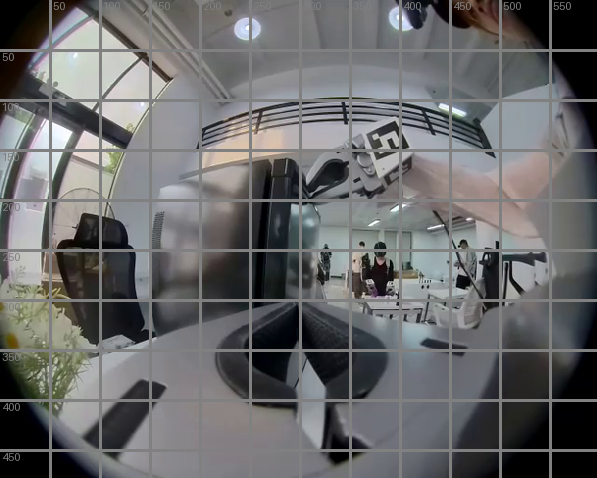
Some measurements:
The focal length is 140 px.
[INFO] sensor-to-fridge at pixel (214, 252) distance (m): 0.21
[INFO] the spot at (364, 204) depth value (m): 4.00
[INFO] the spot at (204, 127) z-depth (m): 2.47
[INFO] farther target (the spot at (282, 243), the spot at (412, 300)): spot at (412, 300)
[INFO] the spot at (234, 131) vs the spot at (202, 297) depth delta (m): 2.07
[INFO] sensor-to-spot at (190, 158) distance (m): 2.26
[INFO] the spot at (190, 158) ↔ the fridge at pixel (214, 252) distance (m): 3.28
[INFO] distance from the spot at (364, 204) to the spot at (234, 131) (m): 3.90
